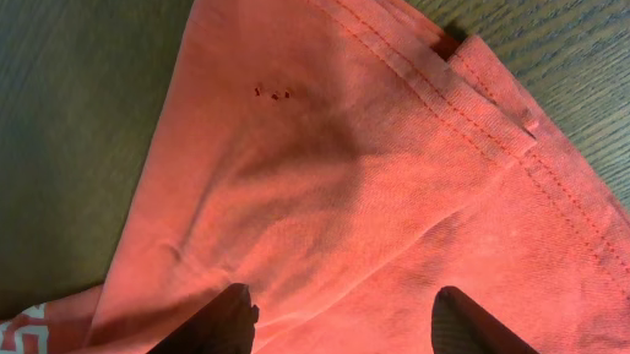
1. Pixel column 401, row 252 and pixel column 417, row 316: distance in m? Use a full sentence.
The real-world distance between pixel column 401, row 252 and pixel column 417, row 316 is approximately 0.034 meters.
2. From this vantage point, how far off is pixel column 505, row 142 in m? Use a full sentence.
The distance from the camera to pixel column 505, row 142 comes out to 0.142 meters.
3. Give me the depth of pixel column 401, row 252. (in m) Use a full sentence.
In camera coordinates, pixel column 401, row 252 has a depth of 0.176 meters.
